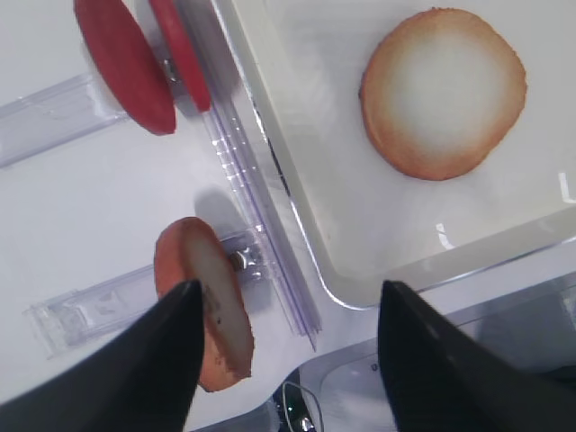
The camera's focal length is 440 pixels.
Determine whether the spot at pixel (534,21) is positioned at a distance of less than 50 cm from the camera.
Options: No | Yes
Yes

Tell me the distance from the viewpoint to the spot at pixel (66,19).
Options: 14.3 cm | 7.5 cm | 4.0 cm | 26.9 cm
26.9 cm

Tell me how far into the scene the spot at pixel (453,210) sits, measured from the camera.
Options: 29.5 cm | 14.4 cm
29.5 cm

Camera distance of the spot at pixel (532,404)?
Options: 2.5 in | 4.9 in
2.5 in

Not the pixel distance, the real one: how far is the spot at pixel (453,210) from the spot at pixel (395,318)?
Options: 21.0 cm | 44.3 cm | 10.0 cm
21.0 cm

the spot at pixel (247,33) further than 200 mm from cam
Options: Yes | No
Yes

